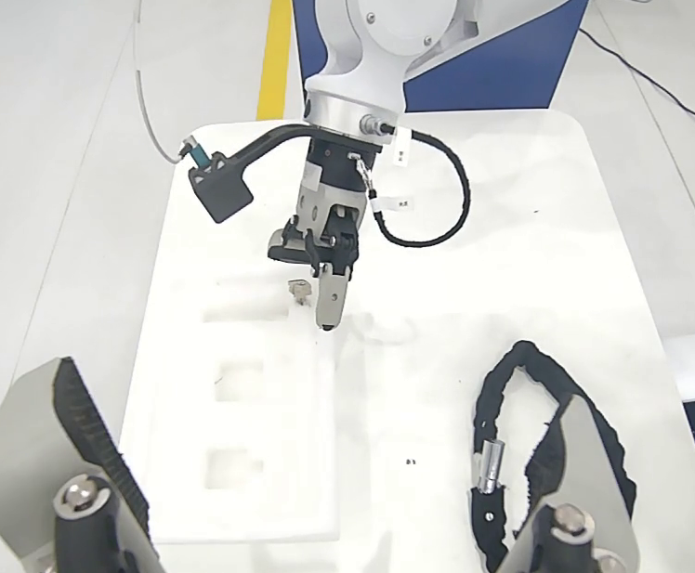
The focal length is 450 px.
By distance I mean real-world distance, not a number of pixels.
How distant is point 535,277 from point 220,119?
1.48 m

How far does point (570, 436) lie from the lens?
0.333ft

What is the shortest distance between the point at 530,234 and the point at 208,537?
20.15 inches

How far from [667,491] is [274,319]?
428mm

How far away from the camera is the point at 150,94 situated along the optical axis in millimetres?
1827

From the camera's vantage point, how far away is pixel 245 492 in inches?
14.72

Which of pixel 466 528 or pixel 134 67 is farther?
pixel 134 67

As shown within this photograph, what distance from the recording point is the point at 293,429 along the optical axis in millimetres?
409

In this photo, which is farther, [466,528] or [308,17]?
[308,17]

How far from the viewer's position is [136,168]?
5.215 feet

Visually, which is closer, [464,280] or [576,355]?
[576,355]

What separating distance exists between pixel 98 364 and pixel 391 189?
3.145ft

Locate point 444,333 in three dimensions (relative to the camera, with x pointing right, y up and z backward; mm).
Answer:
(110, -54, -508)

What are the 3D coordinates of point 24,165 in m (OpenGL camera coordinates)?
(-1.161, 0.440, -1.624)

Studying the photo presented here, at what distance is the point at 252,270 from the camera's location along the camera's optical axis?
52.5 centimetres

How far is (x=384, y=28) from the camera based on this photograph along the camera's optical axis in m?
0.32

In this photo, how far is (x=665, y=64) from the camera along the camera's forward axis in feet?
6.07

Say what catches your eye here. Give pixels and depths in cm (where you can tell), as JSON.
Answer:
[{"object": "chain lock", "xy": [504, 371]}, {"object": "key", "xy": [299, 286], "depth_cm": 50.0}]
